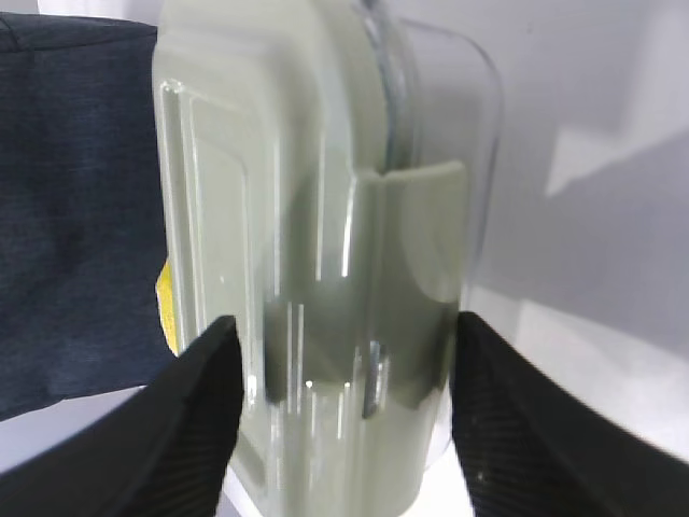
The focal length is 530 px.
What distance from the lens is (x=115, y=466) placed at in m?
0.07

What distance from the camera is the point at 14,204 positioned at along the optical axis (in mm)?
280

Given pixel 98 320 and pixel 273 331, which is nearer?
pixel 273 331

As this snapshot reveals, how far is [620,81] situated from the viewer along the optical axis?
10.5 cm

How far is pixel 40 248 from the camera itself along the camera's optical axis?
291 mm

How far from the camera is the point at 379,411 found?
0.364 ft

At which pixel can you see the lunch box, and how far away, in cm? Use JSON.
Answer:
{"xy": [324, 270], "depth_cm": 10.0}

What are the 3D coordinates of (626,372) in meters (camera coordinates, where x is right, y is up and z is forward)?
(0.062, -0.030, 0.118)

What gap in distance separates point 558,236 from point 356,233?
0.185 ft

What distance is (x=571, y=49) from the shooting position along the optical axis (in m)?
0.11

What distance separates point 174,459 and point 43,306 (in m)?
0.27

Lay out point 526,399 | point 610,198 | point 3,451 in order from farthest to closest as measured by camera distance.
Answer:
point 3,451
point 610,198
point 526,399

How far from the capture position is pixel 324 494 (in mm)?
121

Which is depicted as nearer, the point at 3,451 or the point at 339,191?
the point at 339,191

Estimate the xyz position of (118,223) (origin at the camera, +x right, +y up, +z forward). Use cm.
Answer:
(-13.4, 0.9, 31.2)

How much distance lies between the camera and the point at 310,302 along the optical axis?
103 millimetres

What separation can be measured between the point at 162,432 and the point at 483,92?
0.11 m

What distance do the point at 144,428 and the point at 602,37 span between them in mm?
108
